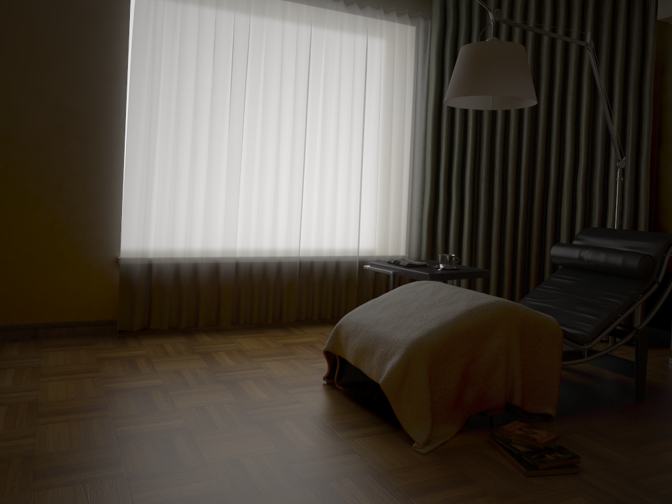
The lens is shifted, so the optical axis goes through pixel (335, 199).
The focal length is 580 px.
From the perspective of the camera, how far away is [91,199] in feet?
11.4

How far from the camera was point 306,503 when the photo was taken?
1.74 m

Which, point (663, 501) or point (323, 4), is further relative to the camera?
point (323, 4)

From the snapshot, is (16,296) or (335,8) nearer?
(16,296)

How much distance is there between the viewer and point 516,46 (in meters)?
2.73

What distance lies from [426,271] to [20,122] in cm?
246

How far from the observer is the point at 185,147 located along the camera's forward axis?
366cm

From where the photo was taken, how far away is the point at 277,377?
290 cm

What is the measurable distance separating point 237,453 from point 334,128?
8.24 ft

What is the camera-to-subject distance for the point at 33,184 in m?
3.35

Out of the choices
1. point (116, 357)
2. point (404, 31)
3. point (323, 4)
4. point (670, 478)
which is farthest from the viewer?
point (404, 31)

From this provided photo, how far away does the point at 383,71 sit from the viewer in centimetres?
427

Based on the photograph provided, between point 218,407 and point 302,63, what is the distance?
93.7 inches

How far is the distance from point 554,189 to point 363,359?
2.30m

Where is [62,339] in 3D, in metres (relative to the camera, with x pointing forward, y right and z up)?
(3.41, -1.61, -0.82)

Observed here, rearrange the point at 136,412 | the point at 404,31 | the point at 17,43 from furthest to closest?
1. the point at 404,31
2. the point at 17,43
3. the point at 136,412

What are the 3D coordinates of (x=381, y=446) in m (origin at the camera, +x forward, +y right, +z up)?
(2.15, 0.17, -0.91)

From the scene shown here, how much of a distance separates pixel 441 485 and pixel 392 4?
345cm

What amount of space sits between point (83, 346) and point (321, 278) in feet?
5.18

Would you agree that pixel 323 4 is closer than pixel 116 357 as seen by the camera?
No

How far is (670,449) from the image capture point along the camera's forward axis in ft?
7.34

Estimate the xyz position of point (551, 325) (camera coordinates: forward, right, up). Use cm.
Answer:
(253, 94, -55)

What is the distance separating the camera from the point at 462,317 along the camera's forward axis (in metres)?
2.34
